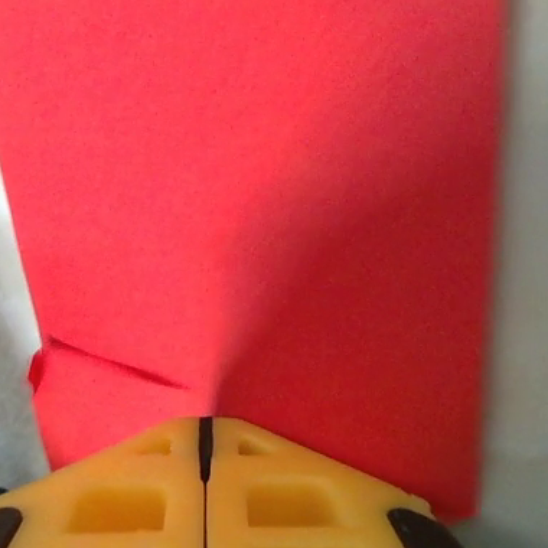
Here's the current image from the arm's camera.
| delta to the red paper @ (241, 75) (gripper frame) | Right by 0.004m, up by 0.059m and forward by 0.005m |
